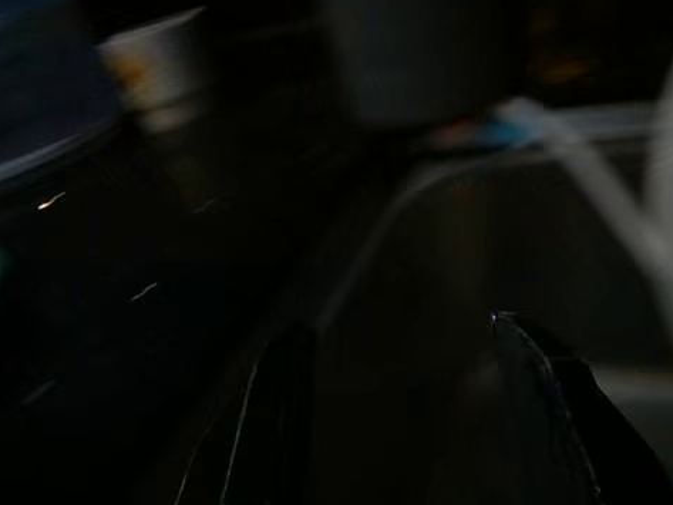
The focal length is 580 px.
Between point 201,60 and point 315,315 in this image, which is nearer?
point 315,315

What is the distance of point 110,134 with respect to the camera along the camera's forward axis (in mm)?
540

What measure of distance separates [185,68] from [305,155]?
195mm

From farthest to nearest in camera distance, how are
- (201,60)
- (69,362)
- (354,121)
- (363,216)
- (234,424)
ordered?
(201,60)
(354,121)
(363,216)
(69,362)
(234,424)

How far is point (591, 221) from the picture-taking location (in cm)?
34.8

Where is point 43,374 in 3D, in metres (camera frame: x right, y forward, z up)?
(-0.101, 0.203, -0.042)

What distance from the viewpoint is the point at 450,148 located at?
14.97 inches

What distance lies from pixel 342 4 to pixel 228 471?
13.25 inches

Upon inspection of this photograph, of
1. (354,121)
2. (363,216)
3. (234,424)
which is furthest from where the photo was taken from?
(354,121)

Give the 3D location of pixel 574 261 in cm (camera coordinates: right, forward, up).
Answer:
(15.2, 36.0, -0.5)

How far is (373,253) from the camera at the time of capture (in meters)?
0.31

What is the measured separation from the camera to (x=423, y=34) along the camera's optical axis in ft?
1.12

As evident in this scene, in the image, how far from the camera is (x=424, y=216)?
0.36 metres

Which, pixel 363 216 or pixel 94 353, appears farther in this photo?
pixel 363 216

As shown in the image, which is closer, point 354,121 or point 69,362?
point 69,362

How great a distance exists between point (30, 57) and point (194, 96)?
0.13 m

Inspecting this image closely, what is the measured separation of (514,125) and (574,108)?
1.57 inches

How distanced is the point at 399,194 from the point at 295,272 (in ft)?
0.41

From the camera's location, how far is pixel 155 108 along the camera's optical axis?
51.1 cm

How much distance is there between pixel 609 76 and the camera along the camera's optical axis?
370mm

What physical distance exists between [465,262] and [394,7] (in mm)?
164

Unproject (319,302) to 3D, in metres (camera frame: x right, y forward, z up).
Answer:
(-0.008, 0.259, -0.022)

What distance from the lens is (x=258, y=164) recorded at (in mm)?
377
